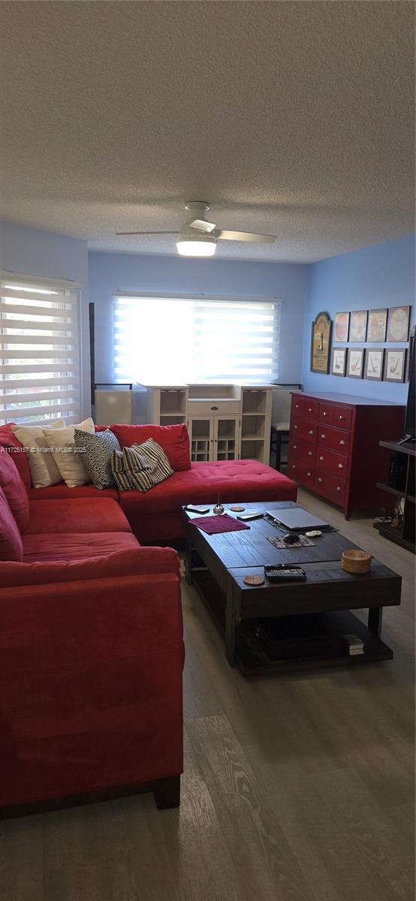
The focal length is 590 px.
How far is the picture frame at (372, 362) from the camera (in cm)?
531.2
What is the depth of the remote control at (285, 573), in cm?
255.3
